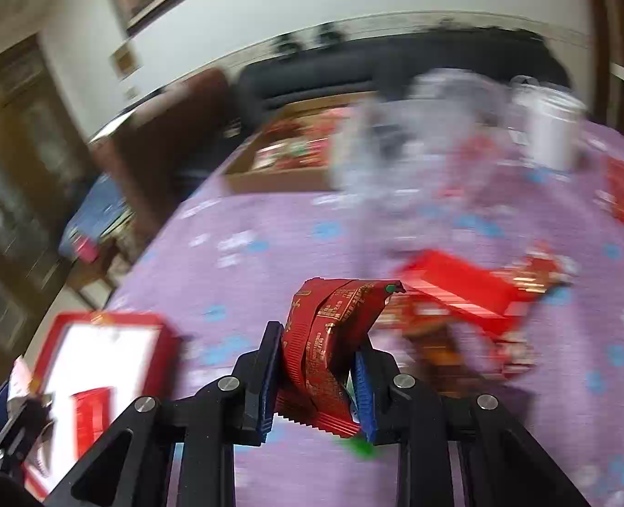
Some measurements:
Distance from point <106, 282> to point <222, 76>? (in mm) My estimate is 1390 mm.
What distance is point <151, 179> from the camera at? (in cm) 115.9 cm.
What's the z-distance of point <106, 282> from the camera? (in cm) Roughly 105.0 cm from the viewpoint.
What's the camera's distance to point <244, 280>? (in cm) Somewhere near 29.5 cm.
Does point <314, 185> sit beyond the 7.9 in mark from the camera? yes
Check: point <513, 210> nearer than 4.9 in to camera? no
